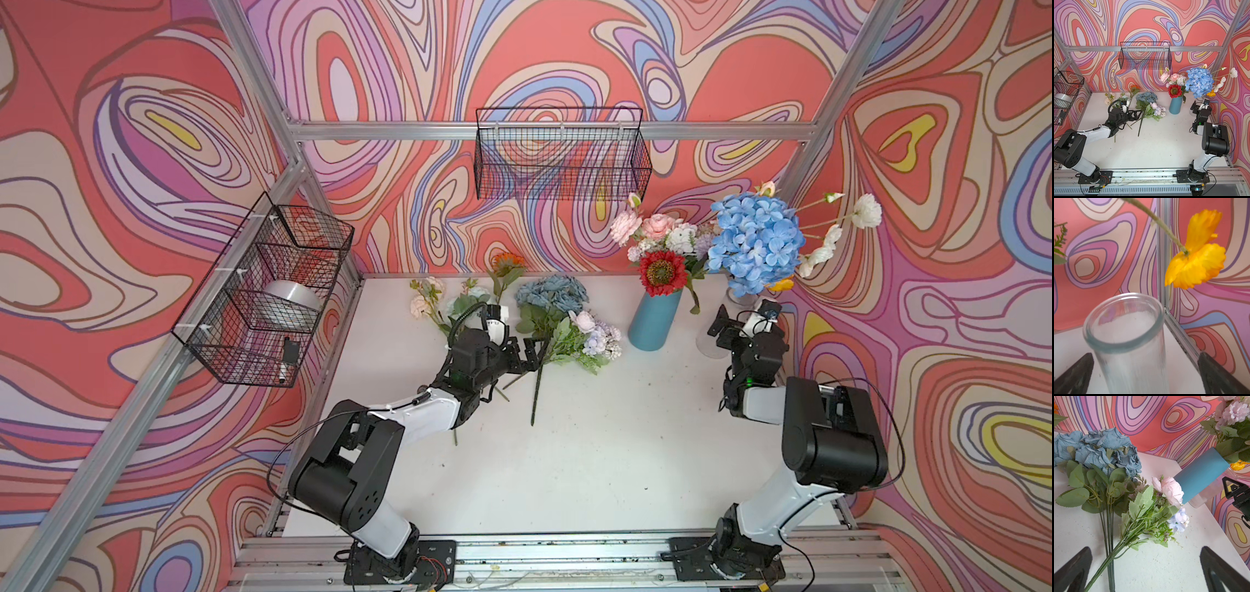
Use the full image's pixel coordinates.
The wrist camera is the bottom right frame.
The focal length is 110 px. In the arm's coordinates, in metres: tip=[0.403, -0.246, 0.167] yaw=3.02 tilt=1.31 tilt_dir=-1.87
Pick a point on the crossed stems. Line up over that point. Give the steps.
Crossed stems: pixel (1110, 554)
Going straight down, the gripper lands at: (1096, 580)
Offset right in the picture ≈ 0.010 m
Offset up in the picture ≈ 0.031 m
Picture right, in the arm's axes = (cos(yaw), sin(yaw)) = (cos(3.02), sin(3.02)) = (-0.993, 0.121)
Picture up, in the arm's axes = (-sin(yaw), cos(yaw)) = (-0.121, -0.993)
Move = offset right · picture right + offset up · picture up = 0.010 · (-0.993, 0.121) + 0.031 · (-0.121, -0.993) = (-0.014, -0.030) m
Target = tip + move = (0.403, -0.246) + (-0.014, -0.030) = (0.389, -0.276) m
Distance to move = √((-0.014)² + (-0.030)²) = 0.033 m
Already lined up (within 0.02 m)? 0.033 ≥ 0.02, so no
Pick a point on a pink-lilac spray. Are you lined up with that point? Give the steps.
Pink-lilac spray: pixel (1168, 490)
Going straight down, the gripper lands at: (1096, 580)
Offset right in the picture ≈ 0.056 m
Offset up in the picture ≈ 0.109 m
Picture right, in the arm's axes = (cos(yaw), sin(yaw)) = (cos(3.02), sin(3.02)) = (-0.993, 0.121)
Picture up, in the arm's axes = (-sin(yaw), cos(yaw)) = (-0.121, -0.993)
Move = offset right · picture right + offset up · picture up = 0.056 · (-0.993, 0.121) + 0.109 · (-0.121, -0.993) = (-0.069, -0.101) m
Target = tip + move = (0.403, -0.246) + (-0.069, -0.101) = (0.334, -0.347) m
Distance to move = √((-0.069)² + (-0.101)²) = 0.122 m
Lined up (within 0.02 m)? 0.122 ≥ 0.02, so no
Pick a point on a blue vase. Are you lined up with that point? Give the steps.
Blue vase: pixel (1201, 474)
Going straight down, the gripper lands at: (1096, 580)
Offset right in the picture ≈ 0.189 m
Offset up in the picture ≈ 0.226 m
Picture right, in the arm's axes = (cos(yaw), sin(yaw)) = (cos(3.02), sin(3.02)) = (-0.993, 0.121)
Picture up, in the arm's axes = (-sin(yaw), cos(yaw)) = (-0.121, -0.993)
Move = offset right · picture right + offset up · picture up = 0.189 · (-0.993, 0.121) + 0.226 · (-0.121, -0.993) = (-0.215, -0.202) m
Target = tip + move = (0.403, -0.246) + (-0.215, -0.202) = (0.188, -0.448) m
Distance to move = √((-0.215)² + (-0.202)²) = 0.295 m
Lined up (within 0.02 m)? 0.295 ≥ 0.02, so no
